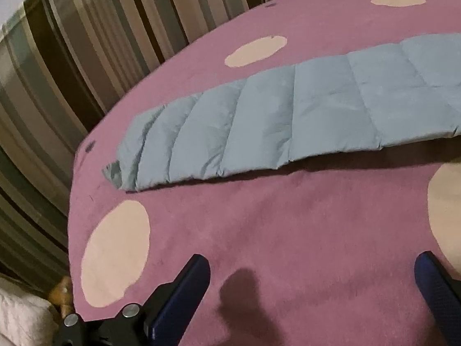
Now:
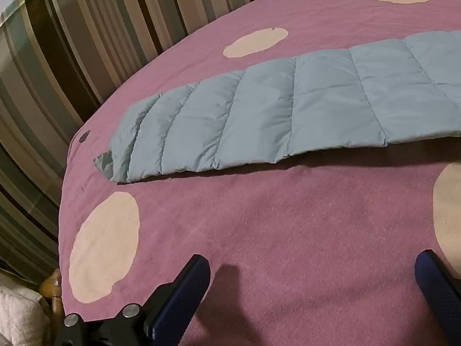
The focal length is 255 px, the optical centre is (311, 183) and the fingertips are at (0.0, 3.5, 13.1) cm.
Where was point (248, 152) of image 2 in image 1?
[251, 159]
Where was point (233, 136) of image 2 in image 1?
[236, 144]
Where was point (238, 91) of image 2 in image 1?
[240, 100]
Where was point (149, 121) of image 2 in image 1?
[155, 131]
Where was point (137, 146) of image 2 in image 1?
[144, 156]
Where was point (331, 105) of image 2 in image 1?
[329, 110]
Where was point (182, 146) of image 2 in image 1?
[189, 155]
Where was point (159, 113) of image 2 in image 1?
[165, 124]
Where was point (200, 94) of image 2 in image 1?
[204, 104]
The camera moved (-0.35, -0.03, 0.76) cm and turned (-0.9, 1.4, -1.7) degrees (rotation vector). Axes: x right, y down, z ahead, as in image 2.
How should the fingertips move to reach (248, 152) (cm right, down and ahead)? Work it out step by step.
In image 1: (251, 159)
Lens distortion: small
Without the rotation = (251, 159) rotated by (0.9, -1.4, 1.7) degrees = (245, 153)
Disparity in x = 245 - 248 = -3 px, too small to triangulate
Depth by eye: about 14.5 cm
Right of the camera = (x - centre x) * depth / focal length = (248 - 311) * 14.5 / 255 = -3.6 cm
Down from the camera = (y - centre y) * depth / focal length = (152 - 183) * 14.5 / 255 = -1.8 cm
Offset = (right, down, depth) - fingertips = (-3.6, -1.8, 14.5) - (0.0, 3.5, 13.1) = (-3.6, -5.3, 1.4) cm
Would closing now pinch that exact spot? no
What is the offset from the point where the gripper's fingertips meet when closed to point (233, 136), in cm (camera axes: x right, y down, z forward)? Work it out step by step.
In image 1: (236, 144)
Lens distortion: small
Without the rotation = (236, 144) rotated by (0.9, -1.4, 1.7) degrees = (230, 137)
Disparity in x = 230 - 233 = -3 px, too small to triangulate
Depth by eye: about 15.6 cm
Right of the camera: about -5.0 cm
Down from the camera: about -3.0 cm
Offset = (right, down, depth) - fingertips = (-5.0, -3.0, 15.6) - (0.0, 3.5, 13.1) = (-5.0, -6.5, 2.5) cm
Would closing now pinch that exact spot? no
